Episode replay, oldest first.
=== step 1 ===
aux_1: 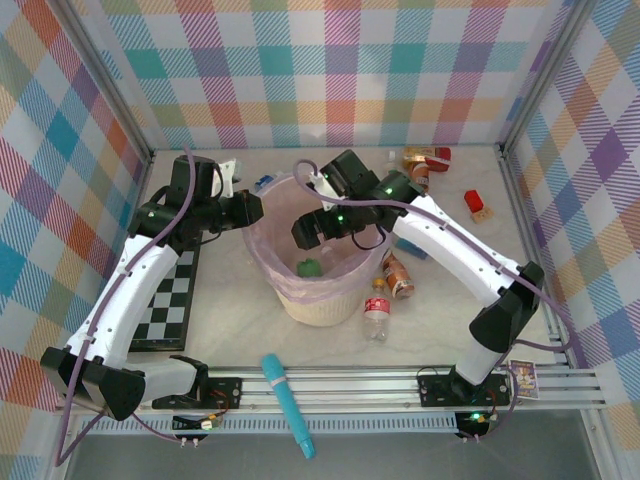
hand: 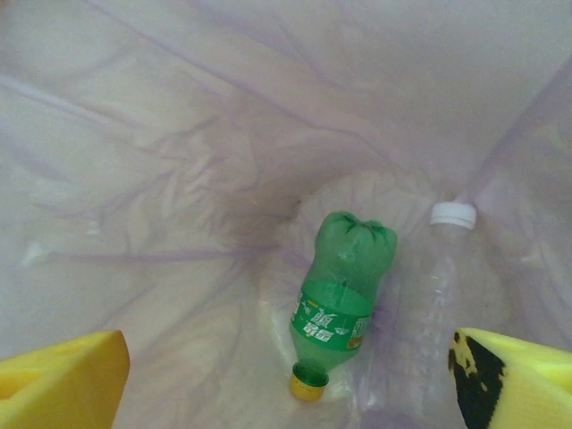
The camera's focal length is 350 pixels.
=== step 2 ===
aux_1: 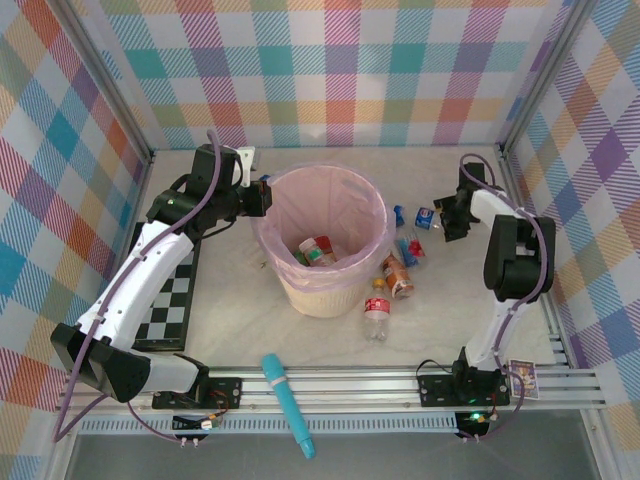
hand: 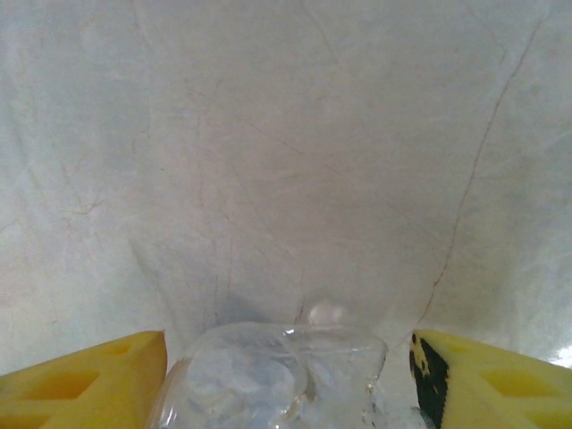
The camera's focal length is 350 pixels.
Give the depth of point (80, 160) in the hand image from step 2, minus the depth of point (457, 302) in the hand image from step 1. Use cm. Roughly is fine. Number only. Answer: -17
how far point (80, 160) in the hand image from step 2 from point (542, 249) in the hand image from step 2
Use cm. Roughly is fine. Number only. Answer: 14
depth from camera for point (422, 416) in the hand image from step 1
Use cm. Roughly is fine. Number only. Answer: 30
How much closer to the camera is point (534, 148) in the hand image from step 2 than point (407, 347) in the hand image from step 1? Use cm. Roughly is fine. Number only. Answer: 24
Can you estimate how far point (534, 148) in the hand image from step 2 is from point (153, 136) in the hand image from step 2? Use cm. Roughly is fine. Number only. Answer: 10
